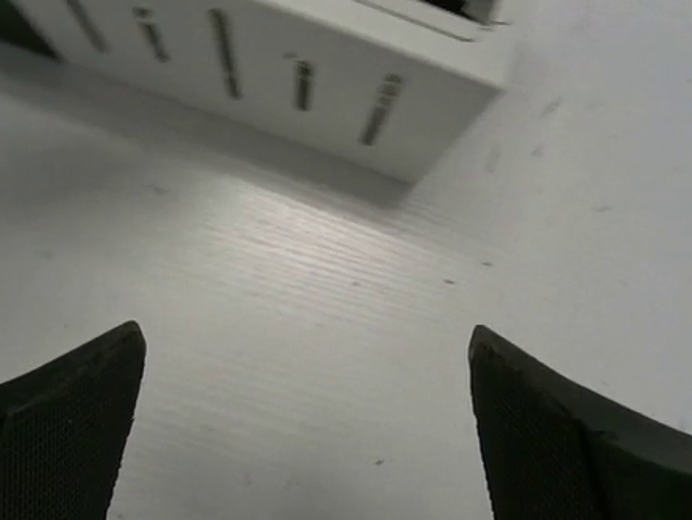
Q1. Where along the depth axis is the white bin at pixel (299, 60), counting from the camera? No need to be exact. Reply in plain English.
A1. Looking through the camera, the white bin at pixel (299, 60) is about 21 cm away.

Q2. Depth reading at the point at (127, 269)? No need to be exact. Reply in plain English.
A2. The z-distance from the camera to the point at (127, 269) is 29 cm.

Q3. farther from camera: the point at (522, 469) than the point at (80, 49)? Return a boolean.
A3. false

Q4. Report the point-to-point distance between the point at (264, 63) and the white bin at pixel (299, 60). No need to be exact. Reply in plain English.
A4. The direct distance between the point at (264, 63) and the white bin at pixel (299, 60) works out to 2 cm.

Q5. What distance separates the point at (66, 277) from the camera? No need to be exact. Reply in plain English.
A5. From where the picture was taken, the point at (66, 277) is about 29 cm away.

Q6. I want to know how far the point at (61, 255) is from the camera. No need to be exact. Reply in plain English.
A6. Measured from the camera, the point at (61, 255) is 29 cm away.

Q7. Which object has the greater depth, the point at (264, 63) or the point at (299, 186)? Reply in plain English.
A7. Comparing the point at (264, 63) with the point at (299, 186), the object at greater depth is the point at (299, 186).

